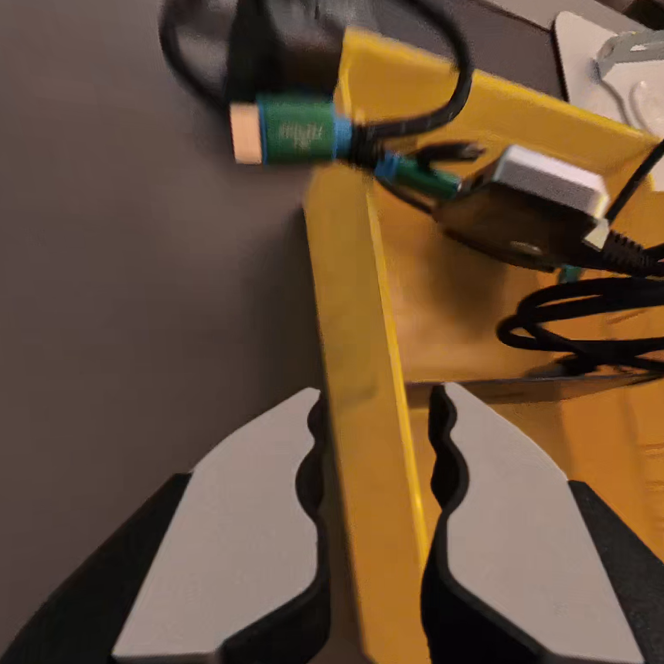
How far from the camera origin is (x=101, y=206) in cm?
26.8

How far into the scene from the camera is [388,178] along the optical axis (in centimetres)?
19.6

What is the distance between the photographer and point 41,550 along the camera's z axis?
0.205 meters

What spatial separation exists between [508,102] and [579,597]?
0.834 ft

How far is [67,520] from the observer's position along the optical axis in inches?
8.37

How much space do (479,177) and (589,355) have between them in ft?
0.459

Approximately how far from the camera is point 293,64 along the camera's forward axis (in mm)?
273

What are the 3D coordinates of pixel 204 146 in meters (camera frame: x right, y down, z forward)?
(-0.067, -0.097, 0.301)

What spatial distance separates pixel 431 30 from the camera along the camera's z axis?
406 millimetres

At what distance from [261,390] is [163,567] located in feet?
0.627

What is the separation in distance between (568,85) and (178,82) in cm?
33.8

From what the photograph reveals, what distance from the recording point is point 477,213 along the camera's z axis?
19.0 centimetres

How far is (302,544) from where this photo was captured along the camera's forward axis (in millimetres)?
74

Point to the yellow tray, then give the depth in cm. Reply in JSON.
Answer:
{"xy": [373, 470], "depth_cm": 19.5}

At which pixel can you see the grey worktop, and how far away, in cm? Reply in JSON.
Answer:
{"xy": [4, 226], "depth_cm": 25.0}

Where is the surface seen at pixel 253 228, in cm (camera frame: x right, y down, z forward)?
(-4.1, -5.3, 29.5)
